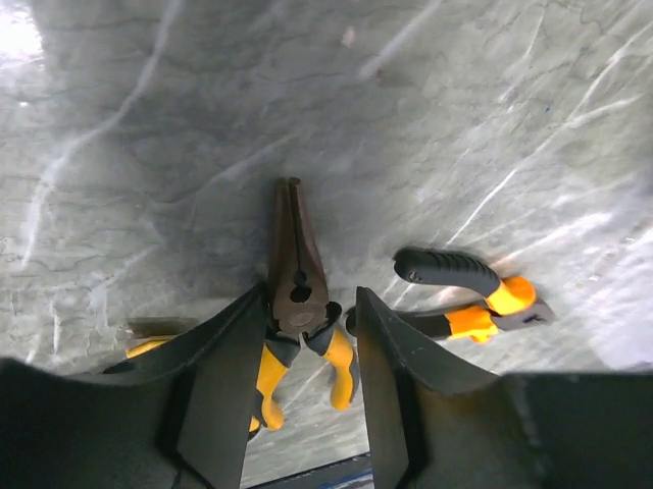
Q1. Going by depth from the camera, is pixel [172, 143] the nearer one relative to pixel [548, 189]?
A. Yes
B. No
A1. A

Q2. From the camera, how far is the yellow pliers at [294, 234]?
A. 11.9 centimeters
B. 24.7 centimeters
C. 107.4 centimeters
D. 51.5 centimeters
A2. A

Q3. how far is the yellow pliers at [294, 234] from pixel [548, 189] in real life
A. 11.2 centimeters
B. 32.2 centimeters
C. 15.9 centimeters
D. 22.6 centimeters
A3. A

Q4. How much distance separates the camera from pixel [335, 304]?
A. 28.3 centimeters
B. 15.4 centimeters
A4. B

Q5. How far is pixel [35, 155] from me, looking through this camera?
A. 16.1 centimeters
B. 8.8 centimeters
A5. B

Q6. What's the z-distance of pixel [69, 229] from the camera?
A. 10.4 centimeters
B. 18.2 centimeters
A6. A

